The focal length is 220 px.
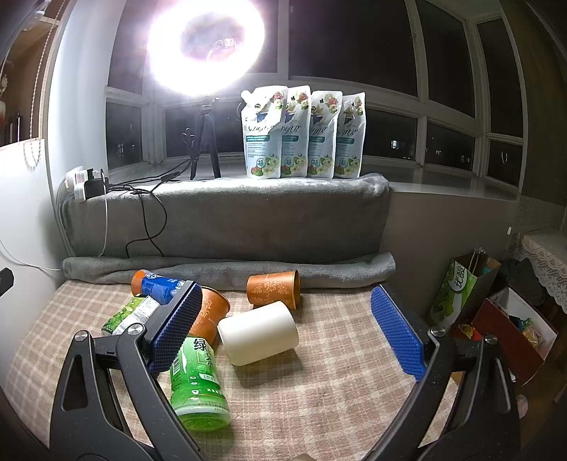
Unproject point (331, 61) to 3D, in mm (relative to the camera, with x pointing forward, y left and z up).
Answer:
(943, -255, 897)

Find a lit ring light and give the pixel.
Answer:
(205,43)

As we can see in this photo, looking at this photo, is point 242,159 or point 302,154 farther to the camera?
point 242,159

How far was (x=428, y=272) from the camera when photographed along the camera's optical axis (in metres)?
0.515

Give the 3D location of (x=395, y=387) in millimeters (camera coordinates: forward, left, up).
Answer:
(203, -148, -219)

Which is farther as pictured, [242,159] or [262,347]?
[242,159]

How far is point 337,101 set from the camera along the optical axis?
17.87 inches

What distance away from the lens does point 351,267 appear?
41.9cm

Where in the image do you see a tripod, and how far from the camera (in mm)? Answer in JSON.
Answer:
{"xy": [204, 142], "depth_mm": 436}

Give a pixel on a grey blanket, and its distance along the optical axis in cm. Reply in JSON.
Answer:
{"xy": [226, 220], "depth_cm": 40.9}

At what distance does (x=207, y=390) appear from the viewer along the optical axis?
0.166 m

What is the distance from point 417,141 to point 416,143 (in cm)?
1.1

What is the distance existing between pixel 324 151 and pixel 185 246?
381 millimetres

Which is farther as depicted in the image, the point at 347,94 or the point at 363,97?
the point at 347,94

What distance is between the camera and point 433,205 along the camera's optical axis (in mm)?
436

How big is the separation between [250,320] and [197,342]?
7.6 cm

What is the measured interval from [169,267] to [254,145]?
33.0 centimetres

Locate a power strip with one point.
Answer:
[87,184]

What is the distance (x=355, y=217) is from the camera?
0.430 metres

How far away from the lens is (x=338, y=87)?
989 mm

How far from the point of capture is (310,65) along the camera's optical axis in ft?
3.111

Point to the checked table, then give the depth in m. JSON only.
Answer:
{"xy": [318, 390], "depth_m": 0.219}
